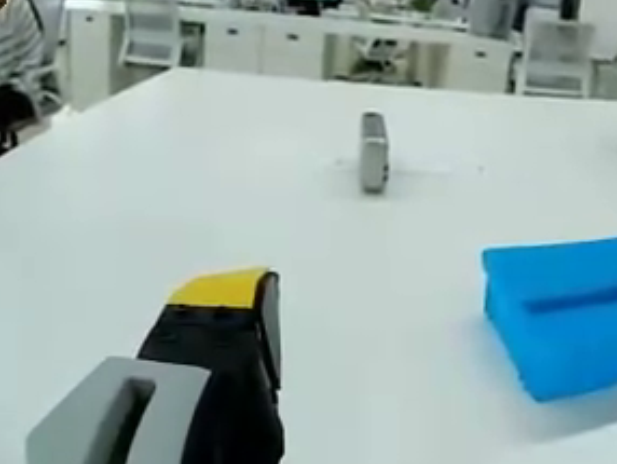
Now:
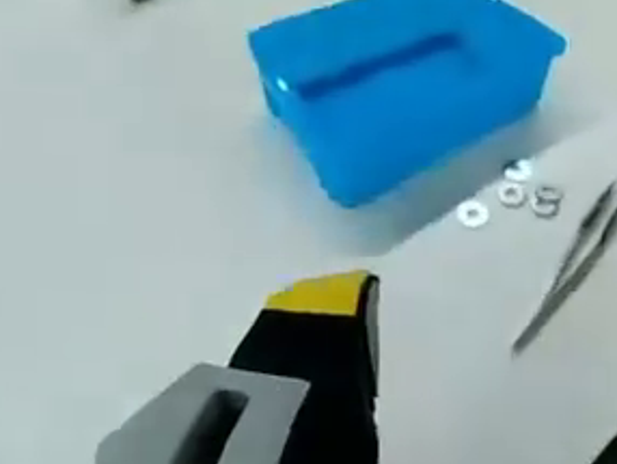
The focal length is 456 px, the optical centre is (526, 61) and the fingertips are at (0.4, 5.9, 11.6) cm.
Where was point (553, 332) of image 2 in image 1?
out of view
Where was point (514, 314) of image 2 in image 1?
out of view
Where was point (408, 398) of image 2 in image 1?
out of view
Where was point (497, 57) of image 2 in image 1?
out of view
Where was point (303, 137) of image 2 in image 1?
[512, 340]
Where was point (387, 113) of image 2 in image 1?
[587, 338]
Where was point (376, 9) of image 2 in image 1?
[593, 254]
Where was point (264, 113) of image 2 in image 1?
[479, 315]
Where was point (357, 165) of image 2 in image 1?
[556, 370]
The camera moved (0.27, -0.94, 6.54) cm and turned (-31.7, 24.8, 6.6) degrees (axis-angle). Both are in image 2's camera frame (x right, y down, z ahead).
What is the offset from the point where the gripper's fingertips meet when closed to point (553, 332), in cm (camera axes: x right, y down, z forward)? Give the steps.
Match in image 1: out of view, so can't triangulate
Depth ≈ 18.1 cm
Right of the camera ≈ 1.2 cm
Down from the camera ≈ 12.3 cm
From the fingertips = (right, down, depth) - fingertips = (1.2, 12.3, 18.1) - (0.4, 5.9, 11.6) = (0.8, 6.4, 6.5) cm
Would the fingertips close on that exact spot? no
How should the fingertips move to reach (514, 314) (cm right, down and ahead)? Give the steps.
Match in image 1: out of view, so can't triangulate
Depth ≈ 18.7 cm
Right of the camera ≈ -0.5 cm
Down from the camera ≈ 11.6 cm
From the fingertips = (right, down, depth) - fingertips = (-0.5, 11.6, 18.7) - (0.4, 5.9, 11.6) = (-0.9, 5.7, 7.1) cm
Would the fingertips close on that exact spot? no
